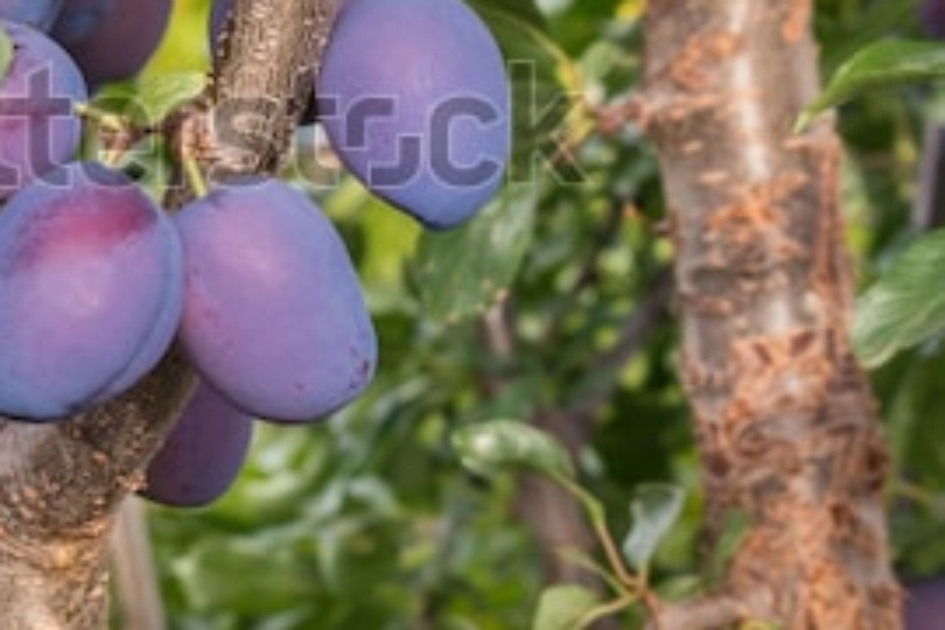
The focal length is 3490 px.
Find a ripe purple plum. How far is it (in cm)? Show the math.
Pixel: (71, 295)
Edge pixels: (15, 418), (127, 176)
Apparent size = √((127 − 15)² + (418 − 176)²) = 267 px
True size ≈ 5.2 cm
Depth = focal length × true size ÷ apparent size = 3490 × 5.2 ÷ 267 = 68.0 cm
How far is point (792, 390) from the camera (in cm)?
94.6
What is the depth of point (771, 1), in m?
0.972
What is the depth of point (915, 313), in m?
0.765
